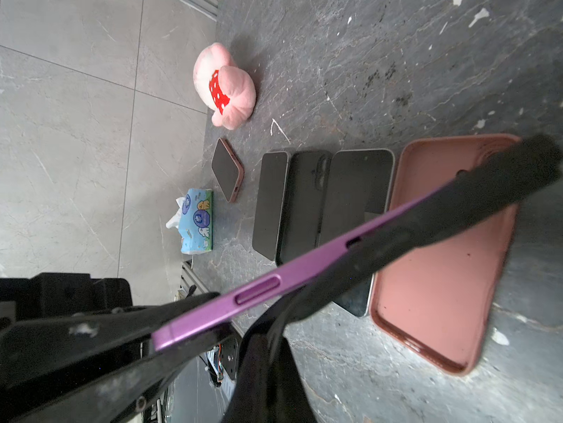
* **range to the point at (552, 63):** 14.5 cm
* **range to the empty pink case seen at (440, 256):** 17.9 cm
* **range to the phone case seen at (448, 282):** 17.4 cm
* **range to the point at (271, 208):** 35.3 cm
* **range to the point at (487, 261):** 15.8 cm
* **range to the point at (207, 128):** 63.9 cm
